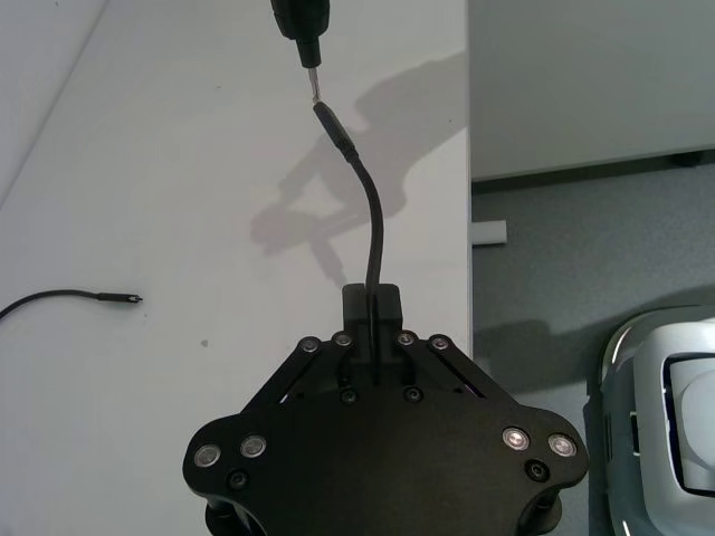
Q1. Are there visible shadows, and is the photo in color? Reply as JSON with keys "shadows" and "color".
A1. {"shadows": true, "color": true}

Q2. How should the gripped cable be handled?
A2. Hold it gently near its stiff end and avoid bending it sharply, so that the wire and connector aren't damaged.

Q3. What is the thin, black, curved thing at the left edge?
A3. It's a black cable with a connector on its end, lying on the white surface.

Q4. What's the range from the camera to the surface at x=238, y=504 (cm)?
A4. Around 9.2 centimetres.

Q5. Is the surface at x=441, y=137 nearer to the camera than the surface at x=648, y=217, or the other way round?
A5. The surface at x=441, y=137.

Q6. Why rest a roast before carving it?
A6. Resting lets the juices settle back into the meat, so less runs out when it's cut.

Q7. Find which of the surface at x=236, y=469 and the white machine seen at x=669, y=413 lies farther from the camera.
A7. The white machine seen at x=669, y=413.

